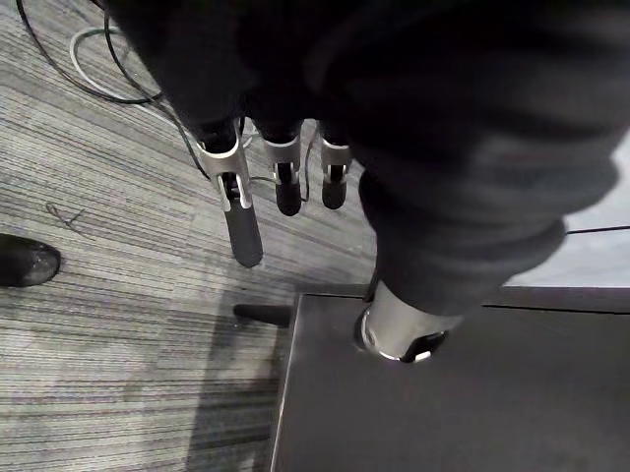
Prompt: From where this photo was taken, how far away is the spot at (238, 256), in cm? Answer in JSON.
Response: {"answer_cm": 14.2}

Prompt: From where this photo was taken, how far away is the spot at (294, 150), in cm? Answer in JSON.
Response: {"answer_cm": 13.5}

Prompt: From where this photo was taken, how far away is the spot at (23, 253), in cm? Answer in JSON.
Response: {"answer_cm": 37.7}

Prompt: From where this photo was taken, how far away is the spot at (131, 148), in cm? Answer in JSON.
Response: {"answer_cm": 51.1}

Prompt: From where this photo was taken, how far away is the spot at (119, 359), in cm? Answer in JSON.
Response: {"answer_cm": 45.8}

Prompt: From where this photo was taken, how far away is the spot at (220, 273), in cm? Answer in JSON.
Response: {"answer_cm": 58.0}

